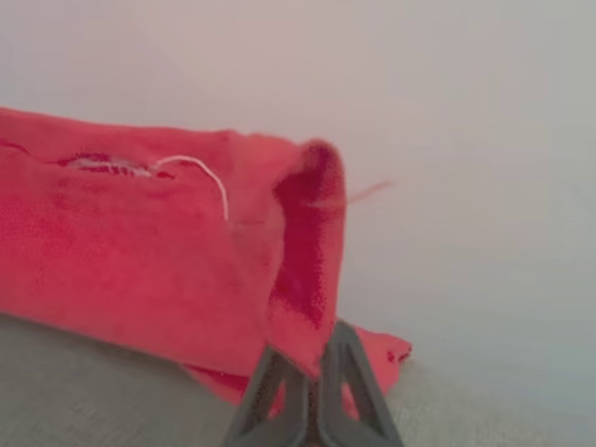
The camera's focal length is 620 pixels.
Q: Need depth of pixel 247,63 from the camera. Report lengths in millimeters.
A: 366
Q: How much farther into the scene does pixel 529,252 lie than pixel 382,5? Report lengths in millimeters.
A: 48
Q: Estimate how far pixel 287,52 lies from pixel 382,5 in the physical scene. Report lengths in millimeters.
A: 62
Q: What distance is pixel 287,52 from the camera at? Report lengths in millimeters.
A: 352
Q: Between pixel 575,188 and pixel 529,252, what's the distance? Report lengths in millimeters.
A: 50
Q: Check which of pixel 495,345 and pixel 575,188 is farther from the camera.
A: pixel 495,345
